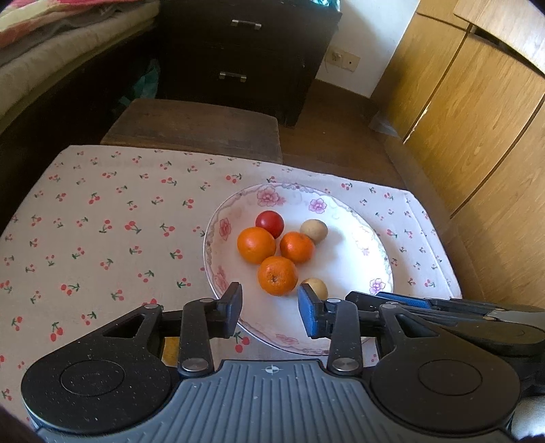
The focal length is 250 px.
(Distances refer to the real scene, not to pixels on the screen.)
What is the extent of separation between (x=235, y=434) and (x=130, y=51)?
2.407 ft

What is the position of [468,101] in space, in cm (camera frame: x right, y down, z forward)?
(65.8, -43.2, 57.7)

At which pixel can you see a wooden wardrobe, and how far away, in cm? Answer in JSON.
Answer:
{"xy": [477, 119], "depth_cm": 55.4}

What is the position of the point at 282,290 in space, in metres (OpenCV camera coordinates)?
(0.009, 0.050, 0.207)

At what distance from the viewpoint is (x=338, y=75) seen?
3.583 ft

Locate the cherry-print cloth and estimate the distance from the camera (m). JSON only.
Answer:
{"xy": [102, 232], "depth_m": 0.213}

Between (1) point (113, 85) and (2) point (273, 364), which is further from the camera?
(1) point (113, 85)

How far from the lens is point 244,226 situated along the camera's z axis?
25.3 centimetres

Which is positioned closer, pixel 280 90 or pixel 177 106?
pixel 177 106

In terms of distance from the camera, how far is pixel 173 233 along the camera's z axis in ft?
0.784

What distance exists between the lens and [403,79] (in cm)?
89.9

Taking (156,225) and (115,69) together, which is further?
(115,69)

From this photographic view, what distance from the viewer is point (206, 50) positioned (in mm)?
651

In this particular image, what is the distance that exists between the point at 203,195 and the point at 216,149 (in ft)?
0.301

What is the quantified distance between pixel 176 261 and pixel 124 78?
561mm

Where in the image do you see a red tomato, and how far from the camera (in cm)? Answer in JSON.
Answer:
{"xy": [269, 223], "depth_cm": 24.2}

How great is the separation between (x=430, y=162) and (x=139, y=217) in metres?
0.937

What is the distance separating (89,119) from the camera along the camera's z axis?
1.231ft

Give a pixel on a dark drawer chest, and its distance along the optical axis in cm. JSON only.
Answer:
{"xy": [238, 51], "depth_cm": 66.8}

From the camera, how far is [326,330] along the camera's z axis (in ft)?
0.328

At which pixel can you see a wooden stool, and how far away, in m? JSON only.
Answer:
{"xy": [193, 125], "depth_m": 0.361}

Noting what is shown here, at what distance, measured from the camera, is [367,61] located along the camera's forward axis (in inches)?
40.10

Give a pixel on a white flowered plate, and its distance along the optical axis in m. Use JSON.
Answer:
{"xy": [354, 266], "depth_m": 0.260}
